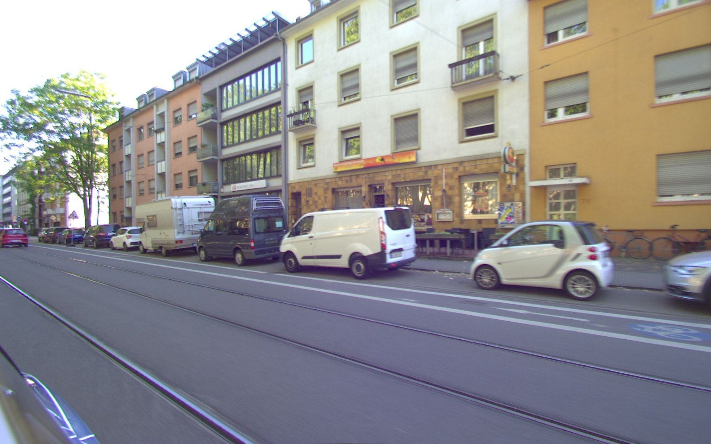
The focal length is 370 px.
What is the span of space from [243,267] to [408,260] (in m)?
6.48

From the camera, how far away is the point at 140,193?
40.5 meters

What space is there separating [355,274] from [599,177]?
921 centimetres

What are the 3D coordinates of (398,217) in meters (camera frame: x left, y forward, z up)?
(-1.51, 11.52, 0.12)

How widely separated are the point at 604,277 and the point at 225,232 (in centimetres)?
1272

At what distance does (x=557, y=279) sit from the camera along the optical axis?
24.5 ft

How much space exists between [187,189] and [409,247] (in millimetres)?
27228

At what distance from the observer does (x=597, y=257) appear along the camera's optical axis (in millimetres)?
7021

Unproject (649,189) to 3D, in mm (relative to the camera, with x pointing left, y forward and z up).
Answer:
(-9616, 11868, 960)

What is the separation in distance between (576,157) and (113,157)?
49.3 meters

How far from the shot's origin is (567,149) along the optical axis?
1338 centimetres

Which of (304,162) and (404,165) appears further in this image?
(304,162)

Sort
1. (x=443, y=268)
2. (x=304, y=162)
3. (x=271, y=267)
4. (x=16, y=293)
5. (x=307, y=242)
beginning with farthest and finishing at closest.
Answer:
1. (x=304, y=162)
2. (x=271, y=267)
3. (x=307, y=242)
4. (x=443, y=268)
5. (x=16, y=293)

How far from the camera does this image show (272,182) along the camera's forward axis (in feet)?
81.7

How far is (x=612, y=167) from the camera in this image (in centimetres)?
1249

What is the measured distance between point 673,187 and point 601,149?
7.55 ft

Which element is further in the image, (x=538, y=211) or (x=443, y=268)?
(x=538, y=211)

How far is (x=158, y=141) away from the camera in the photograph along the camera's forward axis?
3604 centimetres

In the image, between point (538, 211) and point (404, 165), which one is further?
point (404, 165)

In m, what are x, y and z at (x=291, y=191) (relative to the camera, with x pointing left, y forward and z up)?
(3.71, 23.39, 1.79)

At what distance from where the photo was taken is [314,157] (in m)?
25.6

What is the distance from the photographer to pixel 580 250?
714 cm

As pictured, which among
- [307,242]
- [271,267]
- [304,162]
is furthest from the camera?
[304,162]
